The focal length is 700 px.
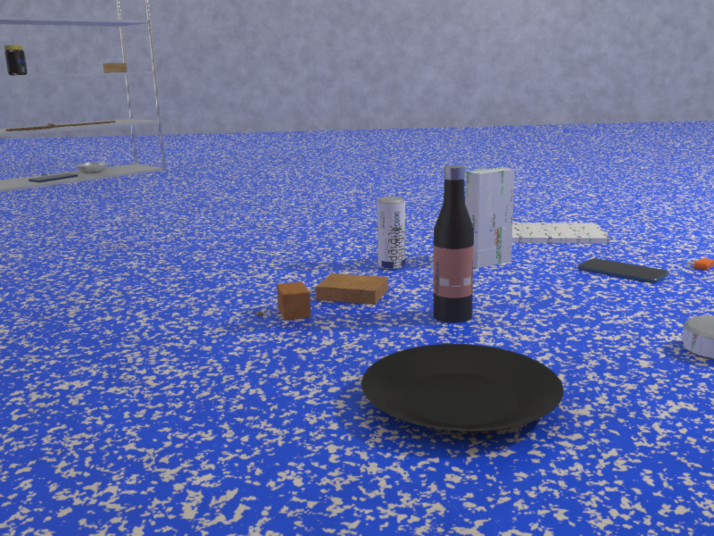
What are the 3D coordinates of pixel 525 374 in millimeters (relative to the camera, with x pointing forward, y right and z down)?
(847, 202, 128)

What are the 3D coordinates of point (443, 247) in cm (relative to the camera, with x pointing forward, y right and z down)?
(103.4, 12.6, -3.0)

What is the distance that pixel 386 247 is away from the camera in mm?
1326

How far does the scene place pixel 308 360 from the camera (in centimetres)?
94.0

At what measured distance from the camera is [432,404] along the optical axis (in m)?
0.80

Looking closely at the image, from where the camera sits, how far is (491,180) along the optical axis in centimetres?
130.4

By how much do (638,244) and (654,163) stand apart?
1258mm

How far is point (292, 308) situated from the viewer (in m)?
1.09

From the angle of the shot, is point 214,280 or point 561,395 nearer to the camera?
point 561,395

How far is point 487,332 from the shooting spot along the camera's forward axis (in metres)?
1.02

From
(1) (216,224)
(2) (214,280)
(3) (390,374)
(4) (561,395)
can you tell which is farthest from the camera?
(1) (216,224)

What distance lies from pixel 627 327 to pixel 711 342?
0.14m

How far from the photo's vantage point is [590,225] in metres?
1.61

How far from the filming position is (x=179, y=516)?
0.62 meters

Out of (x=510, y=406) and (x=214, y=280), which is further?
(x=214, y=280)

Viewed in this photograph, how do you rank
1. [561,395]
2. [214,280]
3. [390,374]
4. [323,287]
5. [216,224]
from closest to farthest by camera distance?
1. [561,395]
2. [390,374]
3. [323,287]
4. [214,280]
5. [216,224]

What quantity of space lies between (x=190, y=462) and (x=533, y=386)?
1.292 ft

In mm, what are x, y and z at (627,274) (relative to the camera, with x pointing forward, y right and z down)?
(1246, 480, 12)

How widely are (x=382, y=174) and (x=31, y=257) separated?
1.31 metres

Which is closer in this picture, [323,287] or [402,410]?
[402,410]

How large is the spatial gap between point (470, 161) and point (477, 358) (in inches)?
78.18

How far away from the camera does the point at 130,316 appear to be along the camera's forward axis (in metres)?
1.13

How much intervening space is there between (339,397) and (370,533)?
0.25 meters
